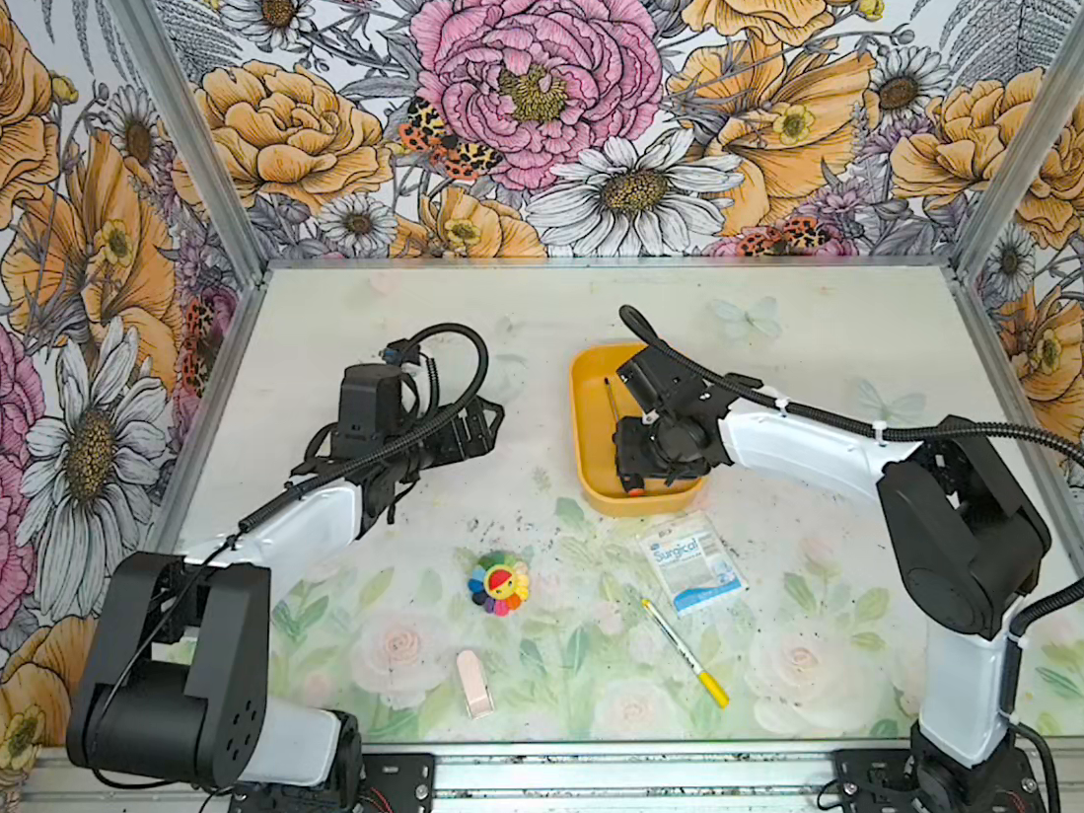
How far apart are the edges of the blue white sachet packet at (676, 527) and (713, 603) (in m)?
0.098
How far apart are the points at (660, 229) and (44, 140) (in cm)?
83.0
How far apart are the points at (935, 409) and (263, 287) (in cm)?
104.9
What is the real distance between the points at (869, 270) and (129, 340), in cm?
111.0
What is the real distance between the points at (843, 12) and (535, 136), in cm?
44.4
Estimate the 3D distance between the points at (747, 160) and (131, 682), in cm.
97.4
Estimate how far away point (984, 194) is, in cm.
118.2
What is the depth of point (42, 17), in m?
0.790
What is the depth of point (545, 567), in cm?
90.9
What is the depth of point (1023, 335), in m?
1.131
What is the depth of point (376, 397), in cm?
71.1
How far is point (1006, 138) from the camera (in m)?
1.106
